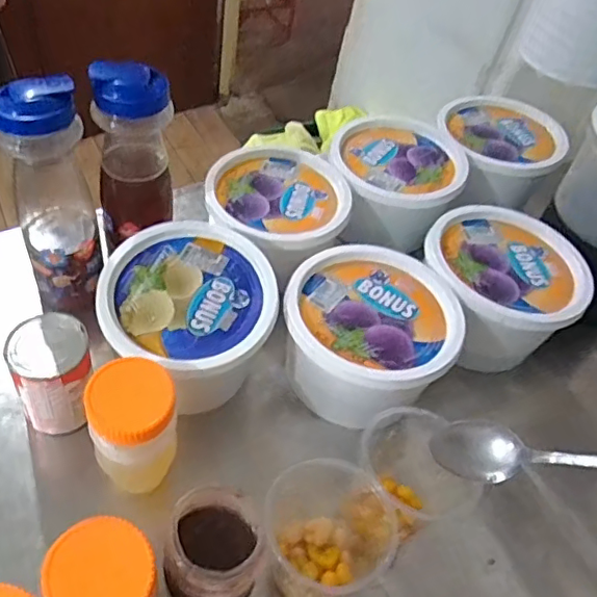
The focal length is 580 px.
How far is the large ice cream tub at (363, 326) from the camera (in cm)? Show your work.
Opposite edges: (359, 244), (359, 429)
Actual size ≈ 19.1 cm
Apparent size = 429 - 244 = 185 px
Distance = focal length × actual size / apparent size = 580 × 19.1 / 185 = 59.9 cm
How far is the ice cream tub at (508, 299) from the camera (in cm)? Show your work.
Opposite edges: (426, 264), (588, 265)
Actual size ≈ 18.4 cm
Apparent size = √((588 - 426)² + (265 - 264)²) = 162 px
Distance = focal length × actual size / apparent size = 580 × 18.4 / 162 = 65.9 cm
